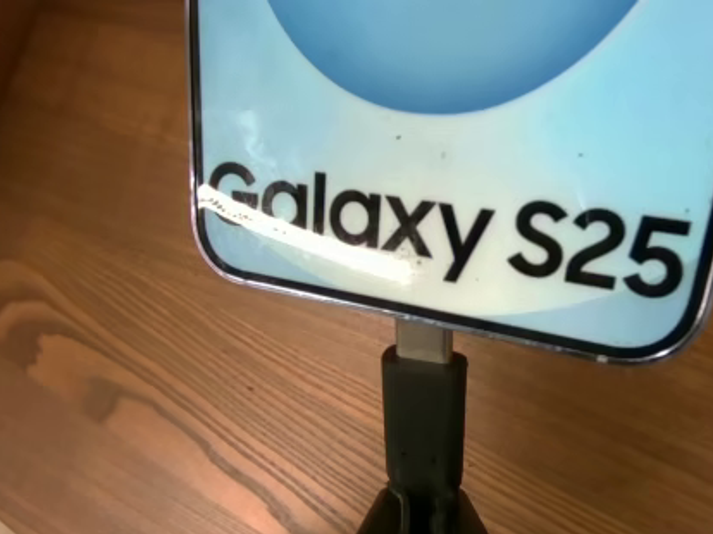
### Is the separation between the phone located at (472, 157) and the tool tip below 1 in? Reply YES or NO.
NO.

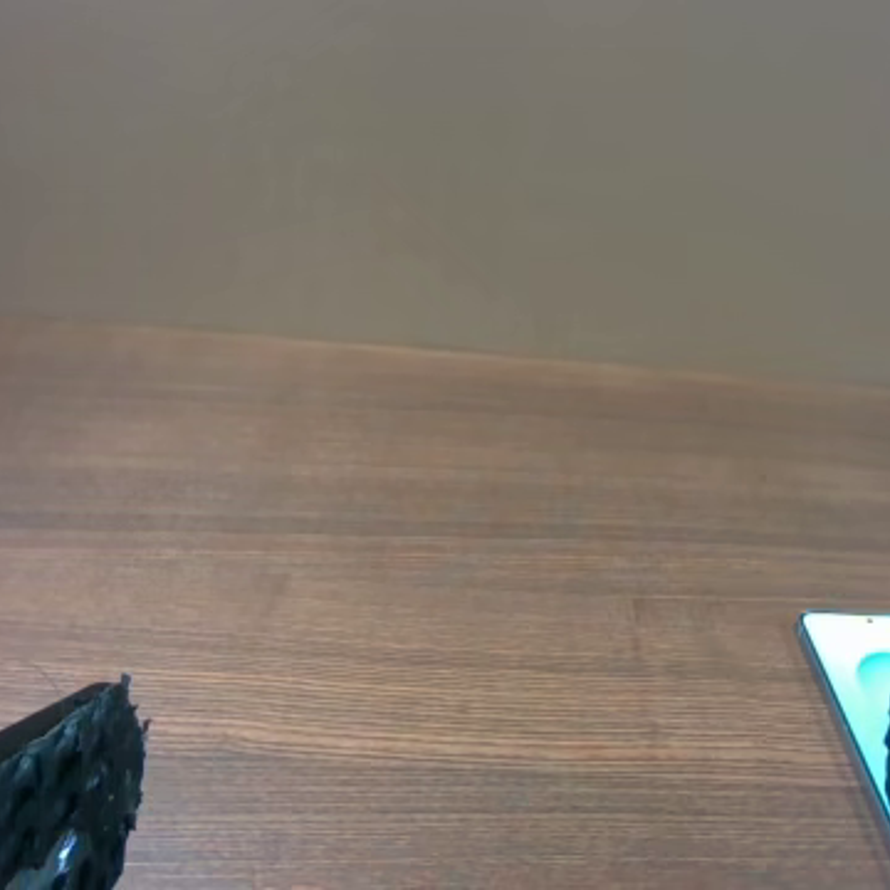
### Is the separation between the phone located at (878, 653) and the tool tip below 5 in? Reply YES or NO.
NO.

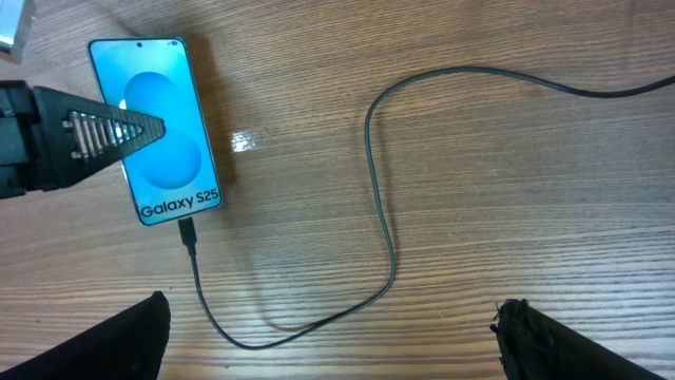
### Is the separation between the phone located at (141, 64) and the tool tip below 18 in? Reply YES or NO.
YES.

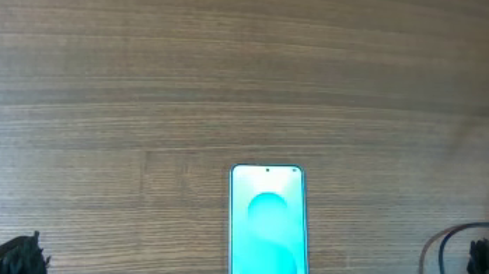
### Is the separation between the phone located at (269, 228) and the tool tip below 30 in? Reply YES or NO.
YES.

